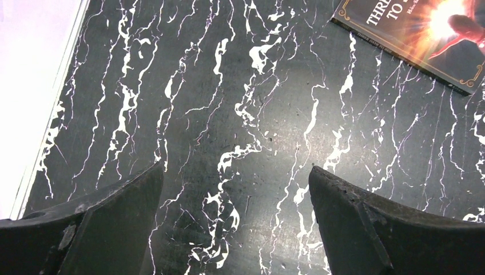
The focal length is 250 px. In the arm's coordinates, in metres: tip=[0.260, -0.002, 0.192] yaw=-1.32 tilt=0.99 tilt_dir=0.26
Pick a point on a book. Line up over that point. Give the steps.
Book: at (428, 31)
Going straight down, the gripper lands at: (238, 168)
Error right in the picture ≈ 0.255 m
Error up in the picture ≈ 0.180 m
Picture right, in the arm's axes = (cos(yaw), sin(yaw)) = (cos(-1.32), sin(-1.32)) = (0.248, -0.969)
Picture up, in the arm's axes = (-sin(yaw), cos(yaw)) = (0.969, 0.248)
Move = error right × picture right + error up × picture up = 0.255 × (0.248, -0.969) + 0.180 × (0.969, 0.248) = (0.238, -0.202) m
Goal = tip + move = (0.260, -0.002) + (0.238, -0.202) = (0.498, -0.204) m
Distance to move = √(0.238² + (-0.202)²) = 0.312 m
Lined up before moving (within 0.02 m)? 0.312 ≥ 0.02, so no
